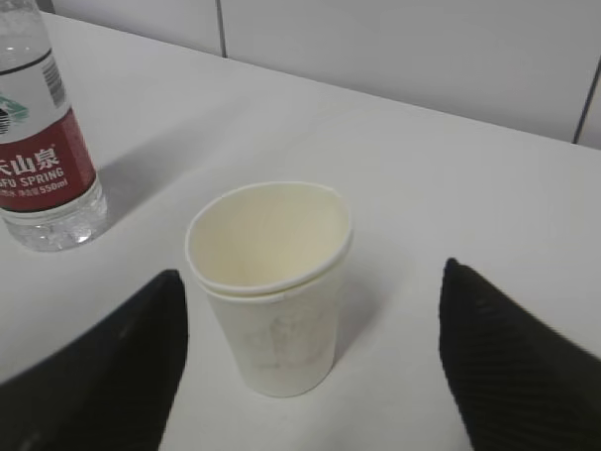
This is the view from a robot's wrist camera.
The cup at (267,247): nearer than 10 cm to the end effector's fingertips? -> no
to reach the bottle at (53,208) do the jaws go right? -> no
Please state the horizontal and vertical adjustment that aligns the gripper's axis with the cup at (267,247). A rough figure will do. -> left by 0.02 m / down by 0.06 m
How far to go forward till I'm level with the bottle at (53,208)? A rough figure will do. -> about 0.19 m
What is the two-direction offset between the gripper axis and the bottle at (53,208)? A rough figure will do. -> left by 0.16 m / down by 0.06 m
